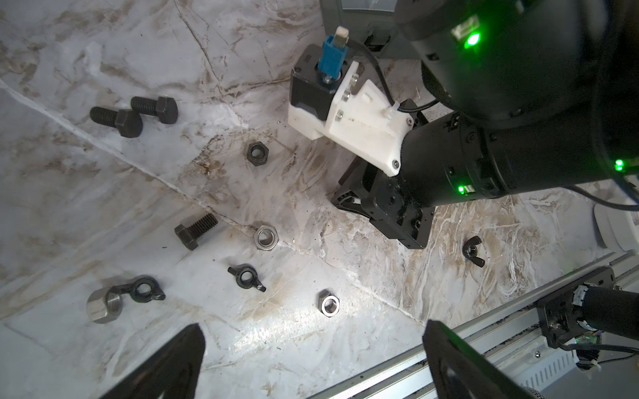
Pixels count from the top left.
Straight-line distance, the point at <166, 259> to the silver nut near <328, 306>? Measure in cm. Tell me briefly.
Roughly 16.9 cm.
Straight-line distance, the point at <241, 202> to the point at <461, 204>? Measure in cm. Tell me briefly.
Roughly 30.2 cm.
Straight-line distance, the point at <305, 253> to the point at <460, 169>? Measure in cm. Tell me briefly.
Roughly 16.7 cm.
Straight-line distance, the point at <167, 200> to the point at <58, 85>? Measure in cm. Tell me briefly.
Roughly 12.7 cm.
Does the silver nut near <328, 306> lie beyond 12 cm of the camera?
yep
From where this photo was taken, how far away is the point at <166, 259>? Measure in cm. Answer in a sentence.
It's 21.1 cm away.
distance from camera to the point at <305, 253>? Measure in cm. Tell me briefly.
25.1 cm, roughly.
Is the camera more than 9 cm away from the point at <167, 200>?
yep
